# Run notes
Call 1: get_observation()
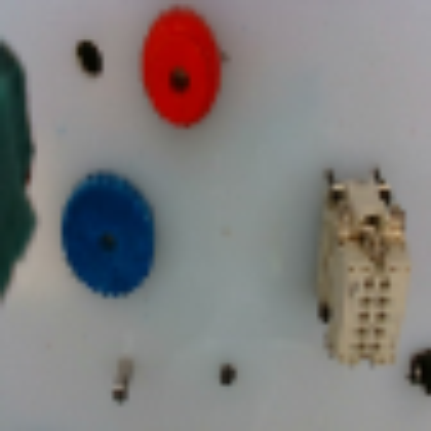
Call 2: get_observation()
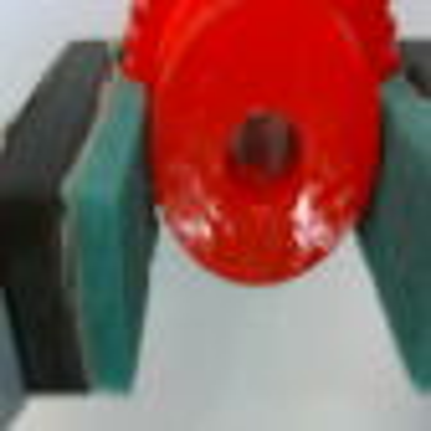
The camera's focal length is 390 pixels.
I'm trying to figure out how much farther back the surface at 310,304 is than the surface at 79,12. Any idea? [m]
0.055m
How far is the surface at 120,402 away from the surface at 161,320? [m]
0.119m
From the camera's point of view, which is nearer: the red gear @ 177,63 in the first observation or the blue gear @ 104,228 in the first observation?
the red gear
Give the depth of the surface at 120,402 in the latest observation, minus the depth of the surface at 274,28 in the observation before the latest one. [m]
0.066m
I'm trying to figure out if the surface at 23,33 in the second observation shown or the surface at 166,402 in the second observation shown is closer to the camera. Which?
the surface at 23,33 in the second observation shown
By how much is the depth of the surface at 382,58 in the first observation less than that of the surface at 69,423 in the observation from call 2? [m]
0.062m
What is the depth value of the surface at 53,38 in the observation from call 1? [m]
0.343m
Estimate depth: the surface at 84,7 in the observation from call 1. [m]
0.324m
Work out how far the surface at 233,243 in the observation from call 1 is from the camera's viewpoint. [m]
0.369m
